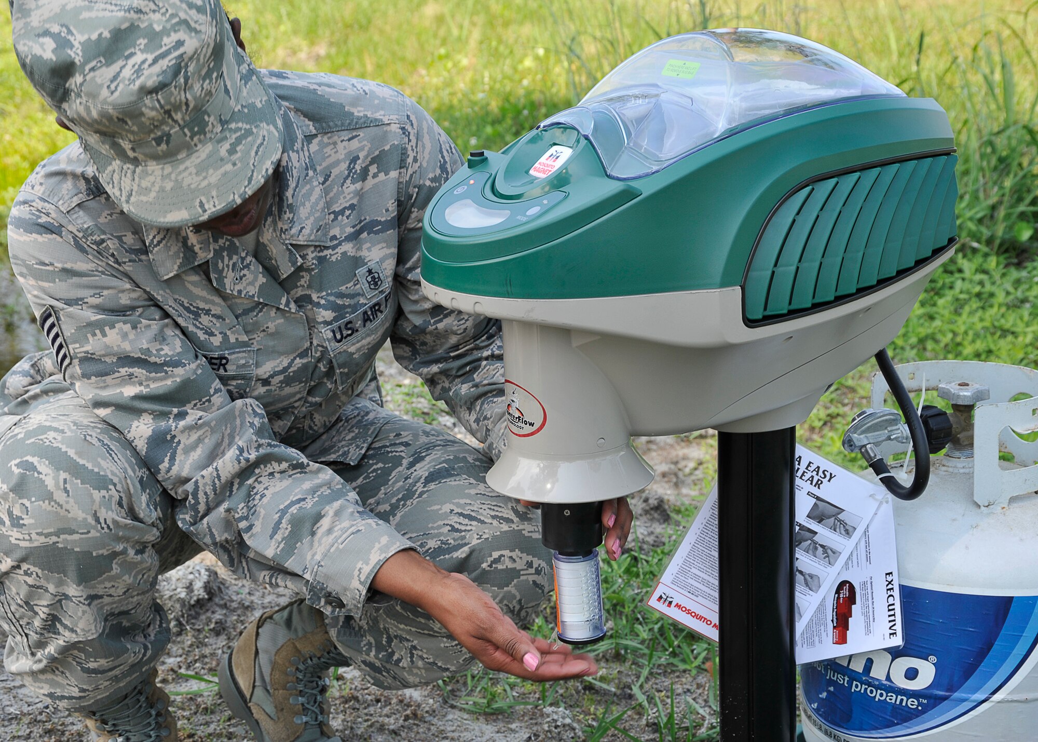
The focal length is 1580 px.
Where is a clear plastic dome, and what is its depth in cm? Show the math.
Position in the image: (709, 94)
Edges: (541, 128), (896, 88)
Apparent size = √((896 − 541)² + (128 − 88)²) = 357 px
Real size ≈ 32.5 cm
Distance = focal length × real size / apparent size = 1580 × 32.5 / 357 = 143.8 cm
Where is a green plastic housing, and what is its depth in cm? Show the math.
Position in the image: (716, 213)
Edges: (425, 246), (953, 184)
Apparent size = √((953 − 425)² + (246 − 184)²) = 532 px
Real size ≈ 46.0 cm
Distance = focal length × real size / apparent size = 1580 × 46.0 / 532 = 136.6 cm
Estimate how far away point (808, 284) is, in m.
1.385
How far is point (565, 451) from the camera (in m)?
1.474
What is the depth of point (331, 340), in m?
1.964
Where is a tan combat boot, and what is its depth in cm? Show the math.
Position in the image: (282, 675)
Edges: (278, 741), (289, 603)
Apparent size = √((289 − 278)² + (741 − 603)²) = 138 px
Real size ≈ 18.1 cm
Distance = focal length × real size / apparent size = 1580 × 18.1 / 138 = 207.2 cm
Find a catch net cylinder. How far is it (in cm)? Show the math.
Position in the image: (575, 568)
Edges: (569, 503), (583, 643)
Apparent size = √((583 − 569)² + (643 − 503)²) = 141 px
Real size ≈ 13.7 cm
Distance = focal length × real size / apparent size = 1580 × 13.7 / 141 = 153.5 cm
